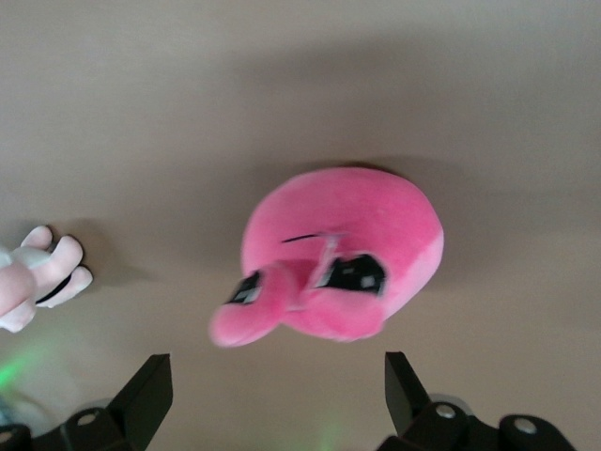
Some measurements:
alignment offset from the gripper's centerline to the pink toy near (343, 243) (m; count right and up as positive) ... [0.040, 0.038]
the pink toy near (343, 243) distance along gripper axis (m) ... 0.092
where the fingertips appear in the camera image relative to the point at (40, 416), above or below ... above
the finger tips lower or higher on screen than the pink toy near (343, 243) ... lower
